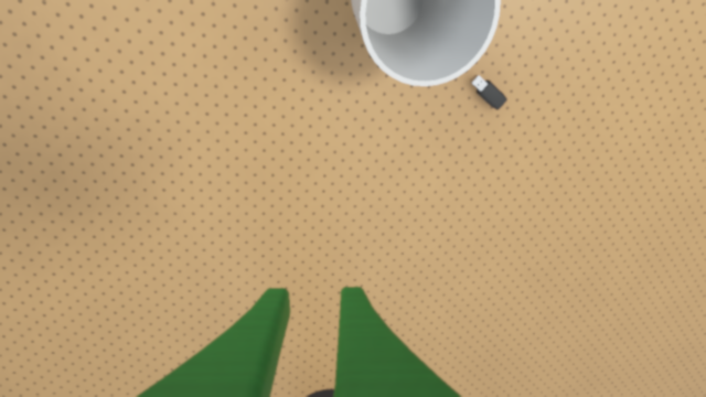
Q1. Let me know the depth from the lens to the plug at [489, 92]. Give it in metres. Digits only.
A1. 0.429

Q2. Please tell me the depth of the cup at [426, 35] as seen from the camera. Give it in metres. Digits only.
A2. 0.371

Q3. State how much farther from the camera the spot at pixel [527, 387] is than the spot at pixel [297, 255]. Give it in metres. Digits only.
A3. 0.149

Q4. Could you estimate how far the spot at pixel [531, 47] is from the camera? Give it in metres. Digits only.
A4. 0.429

